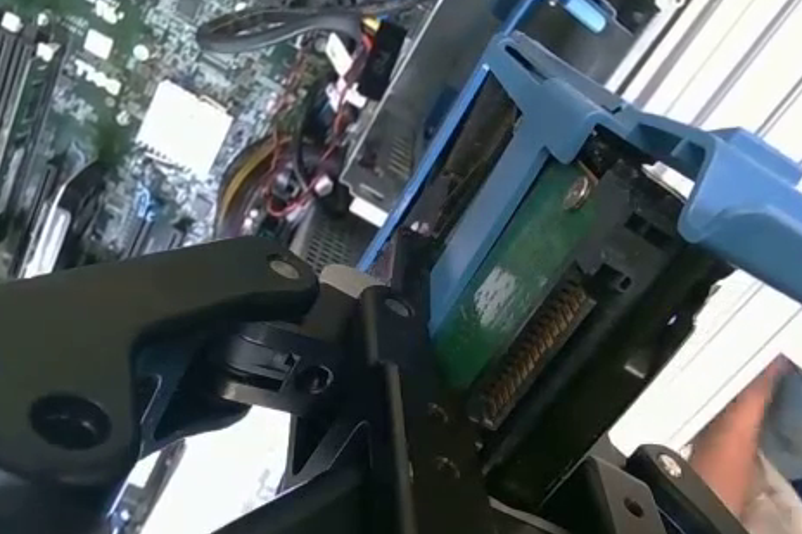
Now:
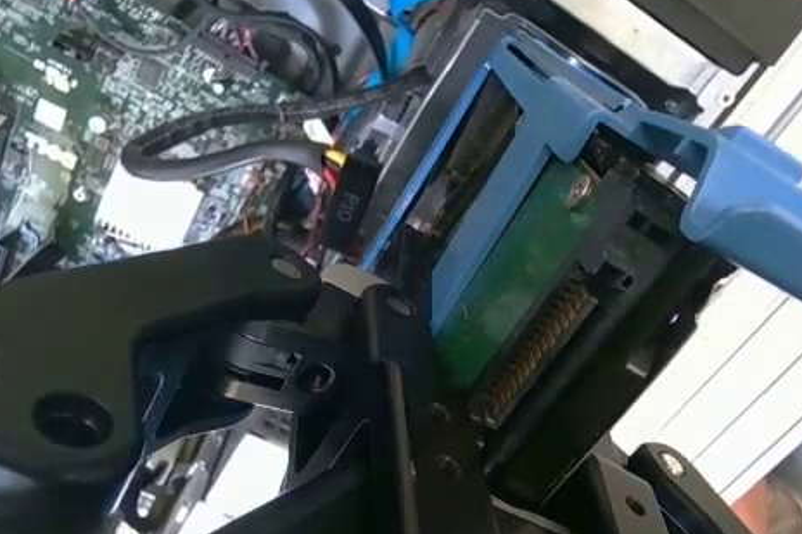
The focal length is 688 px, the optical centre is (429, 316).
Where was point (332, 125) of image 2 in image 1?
[352, 45]
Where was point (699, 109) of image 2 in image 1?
[656, 9]
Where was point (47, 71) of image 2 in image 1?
[97, 4]
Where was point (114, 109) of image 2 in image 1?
[156, 40]
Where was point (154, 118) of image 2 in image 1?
[191, 48]
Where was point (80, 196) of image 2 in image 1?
[122, 120]
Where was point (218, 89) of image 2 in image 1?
hidden
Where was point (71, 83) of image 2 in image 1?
[118, 15]
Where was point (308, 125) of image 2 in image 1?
[330, 47]
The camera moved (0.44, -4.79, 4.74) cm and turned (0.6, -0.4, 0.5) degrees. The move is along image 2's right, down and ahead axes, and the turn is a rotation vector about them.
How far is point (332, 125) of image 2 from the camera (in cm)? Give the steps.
In image 1: (352, 45)
Lens distortion: small
Corrected for the turn = (352, 45) rotated by (-0.6, 0.4, -0.5) degrees = (355, 54)
Disparity in y = 54 - 125 = -71 px
Pixels from centre = 54 - 316 = -262 px
Depth = (focal length · move down - pixels from centre · move ahead) / disparity = (688 · (-4.79) - (-262) · 4.74) / (-71) = (-3295.52 - (-1241.88)) / (-71) = -2053.64 / (-71) = 28.9 cm
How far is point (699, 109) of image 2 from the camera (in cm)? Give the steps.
In image 1: (656, 9)
Lens distortion: small
Corrected for the turn = (656, 9) rotated by (-0.6, 0.4, -0.5) degrees = (658, 15)
Disparity in y = 15 - 109 = -94 px
Pixels from centre = 15 - 316 = -301 px
Depth = (focal length · move down - pixels from centre · move ahead) / disparity = (688 · (-4.79) - (-301) · 4.74) / (-94) = (-3295.52 - (-1426.74)) / (-94) = -1868.78 / (-94) = 19.9 cm
